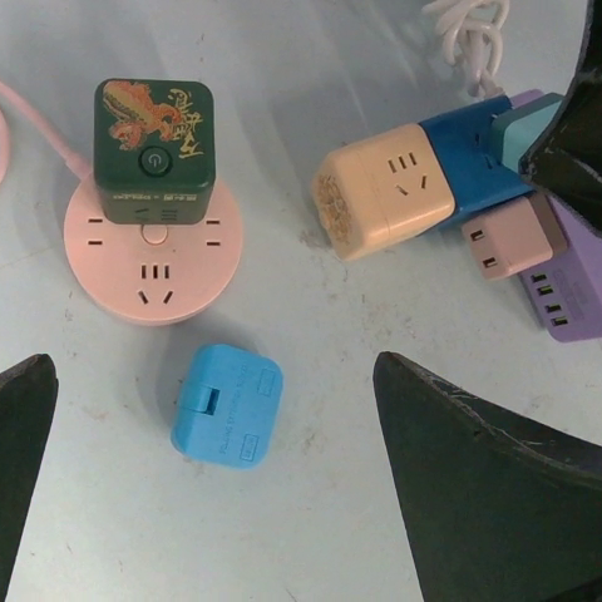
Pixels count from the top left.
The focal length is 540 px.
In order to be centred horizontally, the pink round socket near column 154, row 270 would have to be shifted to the right.
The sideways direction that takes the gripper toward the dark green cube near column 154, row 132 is left.
